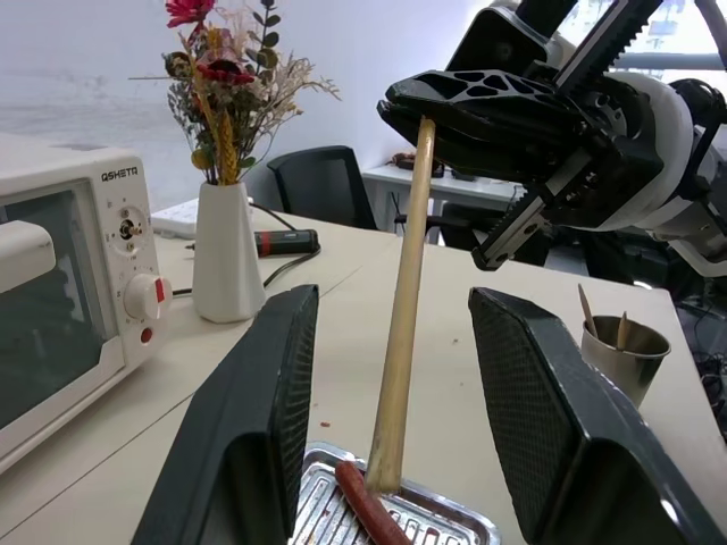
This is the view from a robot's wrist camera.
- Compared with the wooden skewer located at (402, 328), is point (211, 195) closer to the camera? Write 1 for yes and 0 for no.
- 0
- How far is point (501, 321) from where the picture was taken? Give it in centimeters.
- Point (501, 321) sits about 8.6 cm away.
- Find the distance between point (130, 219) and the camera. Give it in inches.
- About 12.7 in.
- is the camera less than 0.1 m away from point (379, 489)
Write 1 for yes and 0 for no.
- 1
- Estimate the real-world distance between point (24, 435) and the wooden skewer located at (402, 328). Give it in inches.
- Close to 11.4 in.
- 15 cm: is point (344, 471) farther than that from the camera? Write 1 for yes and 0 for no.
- 1
